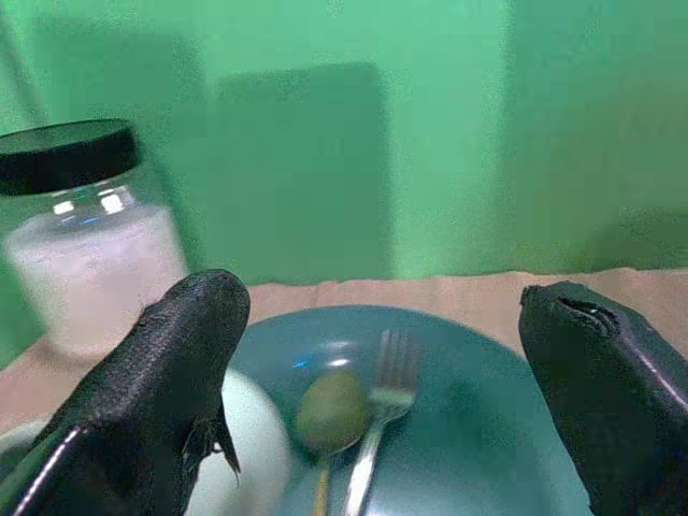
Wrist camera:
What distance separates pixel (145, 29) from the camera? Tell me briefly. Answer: Its depth is about 29.4 cm.
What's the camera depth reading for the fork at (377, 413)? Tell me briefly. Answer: Roughly 22.8 cm from the viewpoint.
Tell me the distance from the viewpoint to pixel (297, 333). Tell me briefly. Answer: Looks like 26.4 cm.
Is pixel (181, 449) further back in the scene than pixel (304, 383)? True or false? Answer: false
